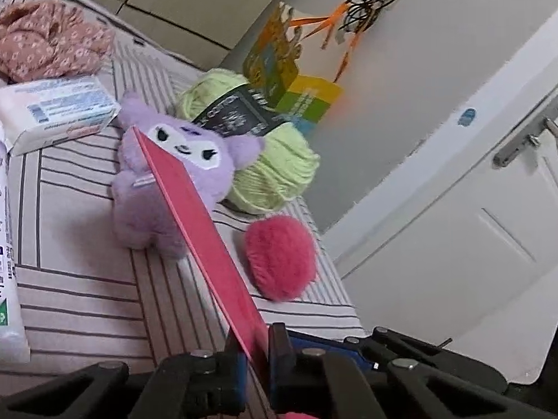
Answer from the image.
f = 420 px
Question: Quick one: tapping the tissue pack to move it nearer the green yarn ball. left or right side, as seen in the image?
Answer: Left

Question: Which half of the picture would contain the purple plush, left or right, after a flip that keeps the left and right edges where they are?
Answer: Left

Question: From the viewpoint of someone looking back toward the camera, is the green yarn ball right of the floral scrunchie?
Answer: No

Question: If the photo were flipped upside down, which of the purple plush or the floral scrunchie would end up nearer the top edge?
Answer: The purple plush

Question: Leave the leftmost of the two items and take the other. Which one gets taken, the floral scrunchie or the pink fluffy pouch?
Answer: The pink fluffy pouch

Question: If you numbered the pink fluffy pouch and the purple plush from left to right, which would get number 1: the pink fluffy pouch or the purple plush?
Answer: The purple plush

